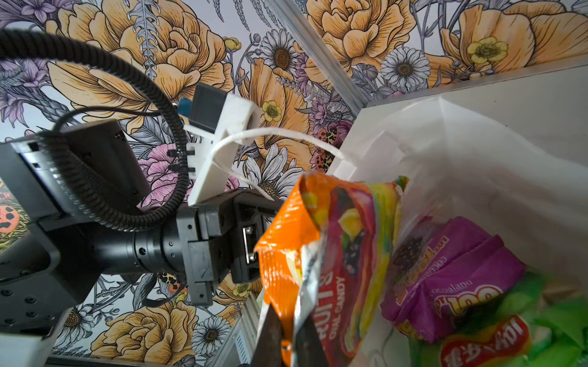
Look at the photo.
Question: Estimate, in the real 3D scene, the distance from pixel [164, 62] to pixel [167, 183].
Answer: 27 centimetres

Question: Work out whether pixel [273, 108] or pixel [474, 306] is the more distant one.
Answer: pixel [273, 108]

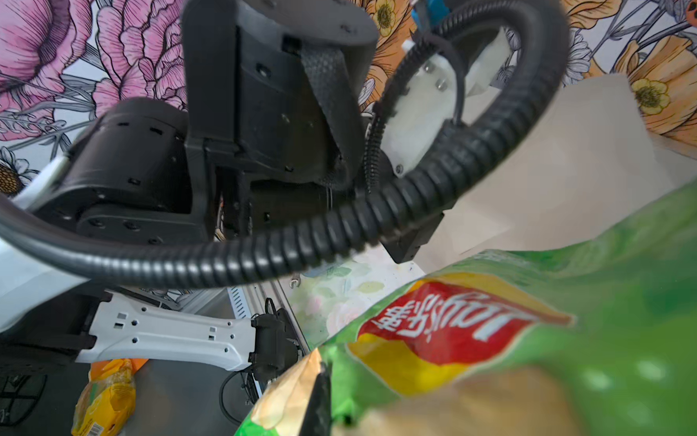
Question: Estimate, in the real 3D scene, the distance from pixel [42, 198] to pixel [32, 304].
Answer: 12 centimetres

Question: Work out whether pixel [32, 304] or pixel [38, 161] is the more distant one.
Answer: pixel [38, 161]

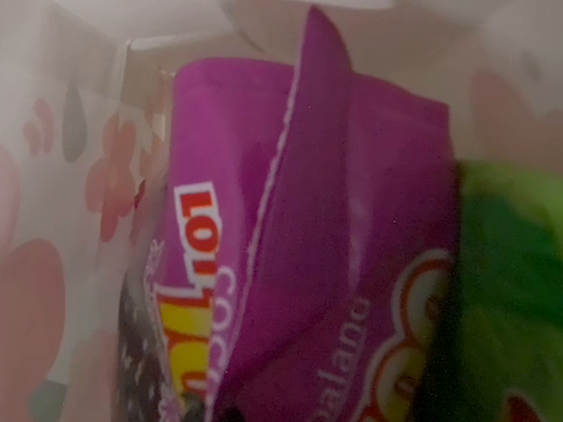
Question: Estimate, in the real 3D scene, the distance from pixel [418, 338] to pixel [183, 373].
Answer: 5 centimetres

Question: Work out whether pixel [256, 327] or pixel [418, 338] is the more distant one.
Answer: pixel [418, 338]

